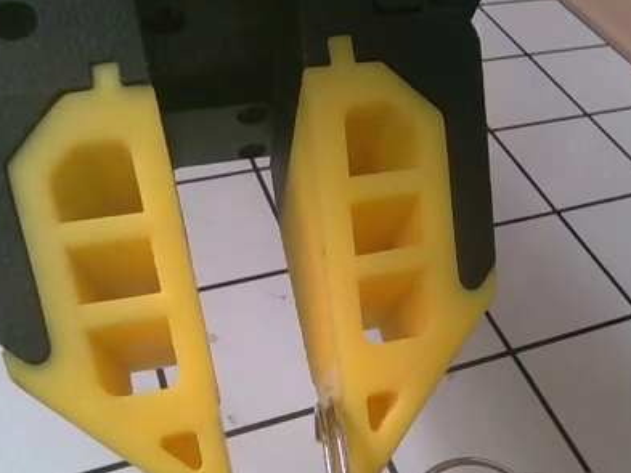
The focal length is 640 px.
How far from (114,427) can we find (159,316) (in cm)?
1.6

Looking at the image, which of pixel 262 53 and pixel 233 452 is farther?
pixel 233 452

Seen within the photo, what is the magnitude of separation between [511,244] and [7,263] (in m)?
0.397

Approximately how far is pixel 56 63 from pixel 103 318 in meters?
0.035

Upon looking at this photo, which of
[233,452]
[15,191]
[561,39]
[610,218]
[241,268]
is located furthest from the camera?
[561,39]

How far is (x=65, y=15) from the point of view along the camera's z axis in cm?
9.0

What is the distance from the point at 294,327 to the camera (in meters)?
0.375

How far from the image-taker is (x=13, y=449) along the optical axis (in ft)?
1.012

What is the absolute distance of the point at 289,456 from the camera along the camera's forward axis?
317 mm

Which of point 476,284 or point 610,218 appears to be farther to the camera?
point 610,218

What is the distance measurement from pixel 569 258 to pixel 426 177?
1.227 feet

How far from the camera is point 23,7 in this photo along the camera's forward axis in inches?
3.58

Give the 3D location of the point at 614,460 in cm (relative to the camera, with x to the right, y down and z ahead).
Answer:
(16.2, 12.1, 32.7)

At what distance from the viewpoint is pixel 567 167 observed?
1.656ft

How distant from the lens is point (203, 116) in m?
0.130

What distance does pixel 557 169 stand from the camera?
19.77 inches

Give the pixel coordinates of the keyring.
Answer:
[334,452]

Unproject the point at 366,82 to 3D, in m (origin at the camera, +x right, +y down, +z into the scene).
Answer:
(0.008, -0.022, 0.095)
